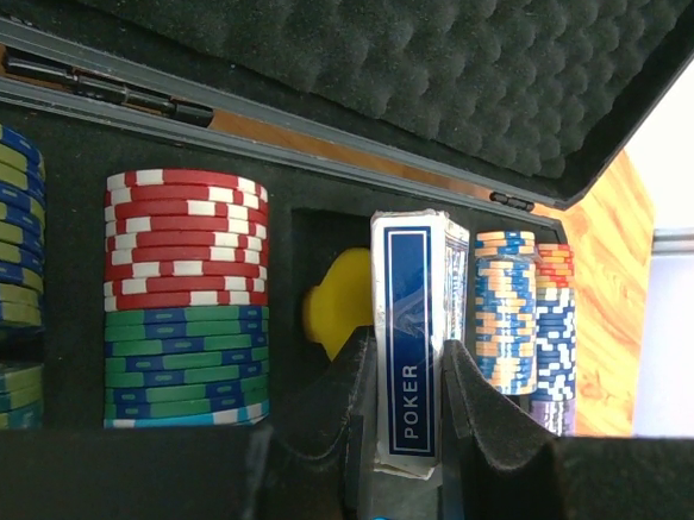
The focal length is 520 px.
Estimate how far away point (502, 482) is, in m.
0.043
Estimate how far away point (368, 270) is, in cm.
16.1
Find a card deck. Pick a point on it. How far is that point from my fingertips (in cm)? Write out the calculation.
Where the fingertips would meet: pixel (412, 349), depth ≈ 14.9 cm
Card deck: pixel (413, 333), depth ≈ 12.6 cm
Ahead = object depth - fingertip depth = 12.6 - 14.9 = -2.3 cm
Right of the fingertips ≈ 0.0 cm
Down from the fingertips ≈ -0.7 cm
Distance = √(ahead² + right² + down²) = √((-2.3)² + 0.0² + (-0.7)²) = 2.4 cm
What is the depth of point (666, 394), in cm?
68.1
